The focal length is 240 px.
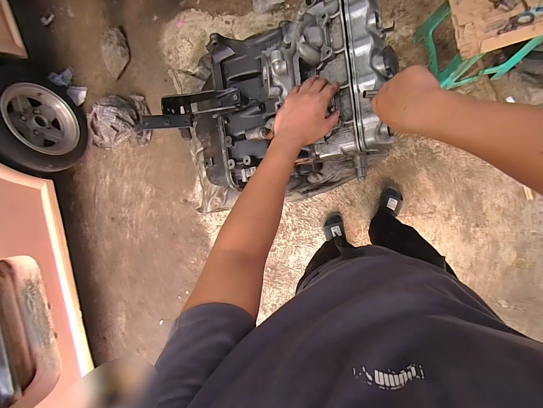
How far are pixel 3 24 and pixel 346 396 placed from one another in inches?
73.95

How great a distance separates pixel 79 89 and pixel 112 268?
1.100 m

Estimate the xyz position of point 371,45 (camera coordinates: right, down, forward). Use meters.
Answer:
(0.194, -0.308, 0.470)

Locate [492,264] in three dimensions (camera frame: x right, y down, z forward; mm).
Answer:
(1051, 285, 1150)

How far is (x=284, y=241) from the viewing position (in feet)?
4.429

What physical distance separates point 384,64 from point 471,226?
1.090 meters

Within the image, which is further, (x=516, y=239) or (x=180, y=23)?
(x=180, y=23)

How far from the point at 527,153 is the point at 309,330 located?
0.885 feet

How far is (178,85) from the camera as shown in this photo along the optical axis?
2.617ft

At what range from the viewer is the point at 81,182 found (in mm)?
1473

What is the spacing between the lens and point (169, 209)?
54.64 inches

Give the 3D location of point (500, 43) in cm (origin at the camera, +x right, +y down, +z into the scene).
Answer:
(68.9, -48.2, 72.8)

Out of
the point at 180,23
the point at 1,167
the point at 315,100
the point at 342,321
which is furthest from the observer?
the point at 180,23

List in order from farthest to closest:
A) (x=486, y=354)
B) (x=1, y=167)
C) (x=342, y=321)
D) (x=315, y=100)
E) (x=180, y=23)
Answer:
(x=180, y=23)
(x=1, y=167)
(x=315, y=100)
(x=342, y=321)
(x=486, y=354)

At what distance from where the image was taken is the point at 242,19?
127.1 cm

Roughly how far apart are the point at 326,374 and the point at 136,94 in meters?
1.628

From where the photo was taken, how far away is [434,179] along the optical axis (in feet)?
3.937

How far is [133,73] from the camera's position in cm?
137.4

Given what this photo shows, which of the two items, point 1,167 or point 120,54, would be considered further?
point 120,54

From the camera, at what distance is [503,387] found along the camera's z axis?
0.497 feet

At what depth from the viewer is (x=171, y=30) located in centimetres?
134.7

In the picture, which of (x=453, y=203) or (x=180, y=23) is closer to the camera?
(x=453, y=203)

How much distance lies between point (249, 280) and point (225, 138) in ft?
1.351
